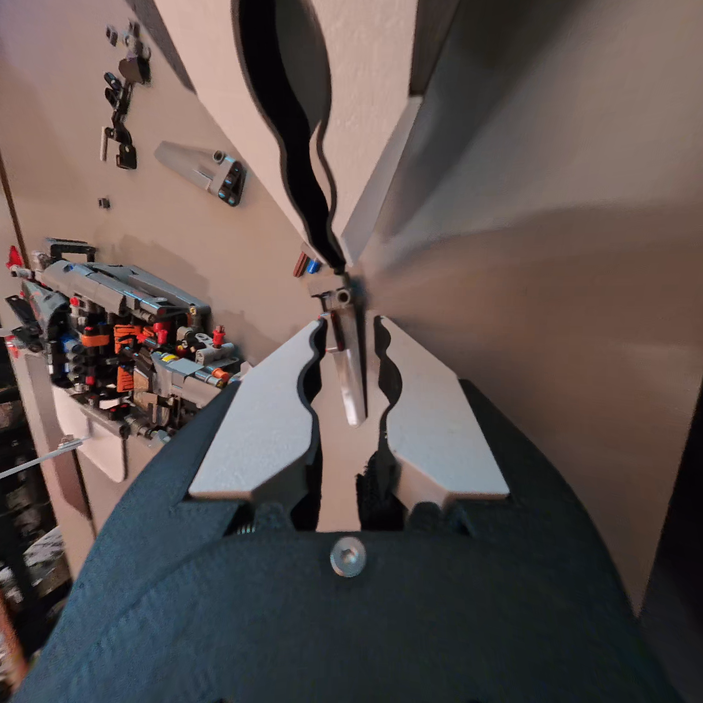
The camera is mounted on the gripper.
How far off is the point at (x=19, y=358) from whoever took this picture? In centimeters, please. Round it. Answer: 45 cm
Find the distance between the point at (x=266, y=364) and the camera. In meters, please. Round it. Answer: 0.10 m
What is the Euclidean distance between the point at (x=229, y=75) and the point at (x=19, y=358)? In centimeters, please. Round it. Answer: 62 cm
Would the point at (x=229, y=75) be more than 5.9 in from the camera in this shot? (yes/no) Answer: No
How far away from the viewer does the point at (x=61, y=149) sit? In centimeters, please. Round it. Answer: 27 cm
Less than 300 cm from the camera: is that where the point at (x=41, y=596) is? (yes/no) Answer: Yes
